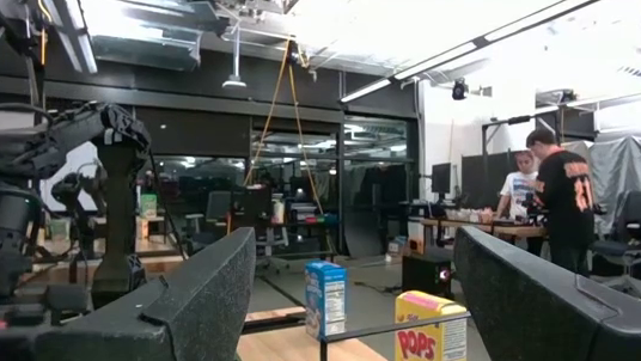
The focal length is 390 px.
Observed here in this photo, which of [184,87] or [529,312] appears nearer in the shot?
[529,312]

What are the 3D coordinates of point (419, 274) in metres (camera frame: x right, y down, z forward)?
(0.886, 0.841, 3.469)

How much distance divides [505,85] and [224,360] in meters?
5.474

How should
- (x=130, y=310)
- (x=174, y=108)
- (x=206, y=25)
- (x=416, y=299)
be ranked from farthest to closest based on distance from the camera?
(x=174, y=108) → (x=206, y=25) → (x=416, y=299) → (x=130, y=310)

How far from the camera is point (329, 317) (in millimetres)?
635

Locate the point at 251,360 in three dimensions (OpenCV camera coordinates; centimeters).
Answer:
(-10.7, 28.2, 60.9)

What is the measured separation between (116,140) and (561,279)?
2.314ft

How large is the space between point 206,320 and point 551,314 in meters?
0.062

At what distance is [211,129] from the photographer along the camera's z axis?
450.2cm

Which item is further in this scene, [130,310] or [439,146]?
[439,146]

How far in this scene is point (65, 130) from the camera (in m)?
0.494

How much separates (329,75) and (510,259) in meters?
5.088

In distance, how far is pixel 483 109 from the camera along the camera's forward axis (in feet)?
16.303

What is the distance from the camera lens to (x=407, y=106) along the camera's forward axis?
512.0 centimetres

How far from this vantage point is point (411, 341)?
0.450m

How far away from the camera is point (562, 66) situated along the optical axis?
4.546 m

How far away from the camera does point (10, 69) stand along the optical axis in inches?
136.85

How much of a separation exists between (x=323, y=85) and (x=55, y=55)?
2.934 meters

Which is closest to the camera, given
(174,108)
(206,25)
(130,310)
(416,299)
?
(130,310)

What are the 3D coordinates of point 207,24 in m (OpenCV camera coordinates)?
(-1.044, -1.445, 3.615)

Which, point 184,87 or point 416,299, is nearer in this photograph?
point 416,299

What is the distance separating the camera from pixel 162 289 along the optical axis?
7.0cm

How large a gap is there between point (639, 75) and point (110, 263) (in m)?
5.508
